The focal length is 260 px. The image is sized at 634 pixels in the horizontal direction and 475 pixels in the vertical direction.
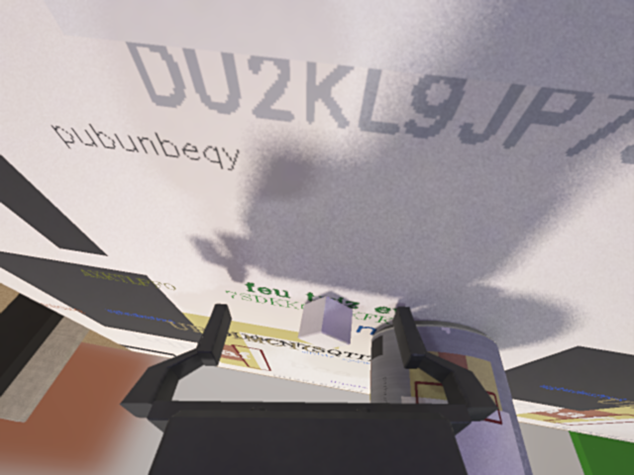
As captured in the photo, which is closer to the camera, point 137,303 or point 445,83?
point 445,83

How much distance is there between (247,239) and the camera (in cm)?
11.0

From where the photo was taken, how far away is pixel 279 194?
0.086 meters

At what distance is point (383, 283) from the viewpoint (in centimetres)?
12.1

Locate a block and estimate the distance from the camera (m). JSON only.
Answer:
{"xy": [326, 324], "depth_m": 0.131}

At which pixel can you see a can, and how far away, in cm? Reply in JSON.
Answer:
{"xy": [473, 352], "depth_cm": 12.9}

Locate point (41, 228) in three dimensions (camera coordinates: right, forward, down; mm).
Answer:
(-140, 130, -5)

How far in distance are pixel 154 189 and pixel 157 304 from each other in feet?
0.450

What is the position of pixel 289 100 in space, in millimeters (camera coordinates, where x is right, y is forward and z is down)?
(-7, 62, -33)

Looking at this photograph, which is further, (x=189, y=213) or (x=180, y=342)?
(x=180, y=342)

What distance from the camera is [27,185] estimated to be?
10.4cm

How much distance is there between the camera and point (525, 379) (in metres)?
0.201

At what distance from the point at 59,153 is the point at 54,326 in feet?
5.919

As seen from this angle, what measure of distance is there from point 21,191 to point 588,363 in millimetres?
312

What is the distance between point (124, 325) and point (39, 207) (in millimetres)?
194

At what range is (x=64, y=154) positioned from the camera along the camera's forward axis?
87 mm

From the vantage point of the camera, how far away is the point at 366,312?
0.149 metres

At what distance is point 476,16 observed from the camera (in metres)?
0.045

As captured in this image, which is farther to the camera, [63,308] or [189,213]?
[63,308]
